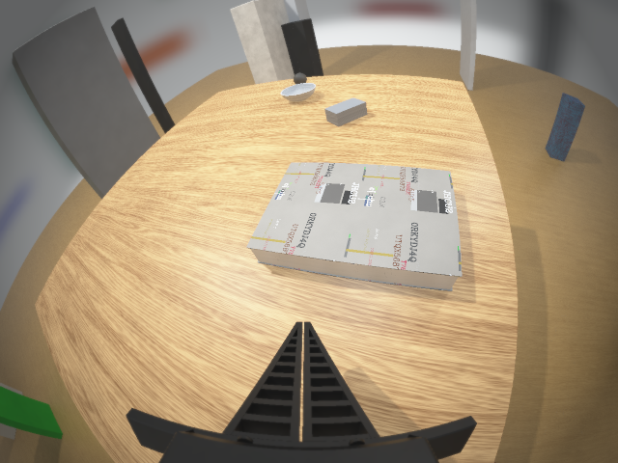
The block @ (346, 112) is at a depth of 41.5 cm.
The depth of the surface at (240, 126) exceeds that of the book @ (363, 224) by 29.1 cm.
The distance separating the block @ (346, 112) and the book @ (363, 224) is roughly 27.8 cm.
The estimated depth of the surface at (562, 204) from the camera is 82.8 cm.
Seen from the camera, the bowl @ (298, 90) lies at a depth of 57.6 cm.
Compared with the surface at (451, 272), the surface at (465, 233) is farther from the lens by 5.3 cm.
